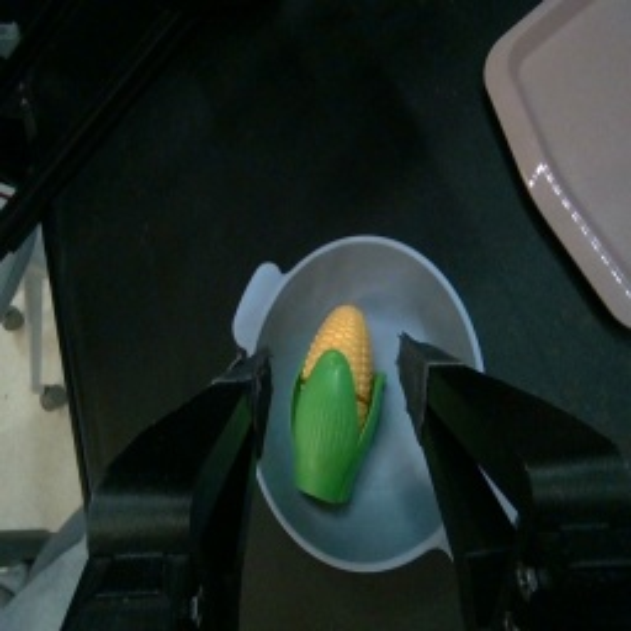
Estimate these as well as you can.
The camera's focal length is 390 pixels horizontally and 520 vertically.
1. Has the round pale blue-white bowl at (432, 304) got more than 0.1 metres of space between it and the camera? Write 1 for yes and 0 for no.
1
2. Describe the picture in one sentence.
A black two-fingered gripper is positioned over a pale bowl holding a toy ear of corn with green husks, on a dark table with part of a pinkish tray at the upper right.
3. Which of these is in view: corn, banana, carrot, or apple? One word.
Corn
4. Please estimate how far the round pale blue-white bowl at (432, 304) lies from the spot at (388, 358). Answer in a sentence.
The straight-line distance between the round pale blue-white bowl at (432, 304) and the spot at (388, 358) is 0.040 metres.
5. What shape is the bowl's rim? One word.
Round
